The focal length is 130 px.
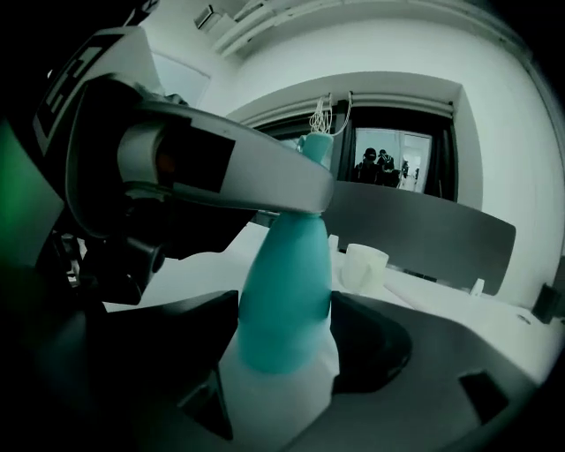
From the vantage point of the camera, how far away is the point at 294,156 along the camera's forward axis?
6.3cm

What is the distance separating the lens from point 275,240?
0.259ft

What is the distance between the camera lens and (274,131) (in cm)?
134.7

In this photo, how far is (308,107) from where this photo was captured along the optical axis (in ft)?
2.674

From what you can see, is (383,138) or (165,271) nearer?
(165,271)

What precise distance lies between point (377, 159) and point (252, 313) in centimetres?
119.6

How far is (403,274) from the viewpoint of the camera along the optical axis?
0.328m

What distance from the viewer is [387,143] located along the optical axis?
76.7 cm

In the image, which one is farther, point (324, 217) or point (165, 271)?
point (324, 217)

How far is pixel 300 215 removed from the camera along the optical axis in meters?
0.078

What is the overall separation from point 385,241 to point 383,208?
102mm

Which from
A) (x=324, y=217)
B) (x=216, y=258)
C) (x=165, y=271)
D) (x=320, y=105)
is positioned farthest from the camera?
(x=320, y=105)

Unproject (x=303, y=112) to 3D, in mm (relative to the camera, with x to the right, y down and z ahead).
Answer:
(157, -897, 850)

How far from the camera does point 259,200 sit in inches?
2.46

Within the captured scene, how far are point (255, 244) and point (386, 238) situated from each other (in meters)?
0.411

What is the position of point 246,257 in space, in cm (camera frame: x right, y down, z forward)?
(-8.7, 7.2, 30.9)

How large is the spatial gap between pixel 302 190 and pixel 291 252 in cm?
3.6

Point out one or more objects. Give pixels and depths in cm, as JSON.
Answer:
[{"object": "spray bottle", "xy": [287, 300], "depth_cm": 5.4}]
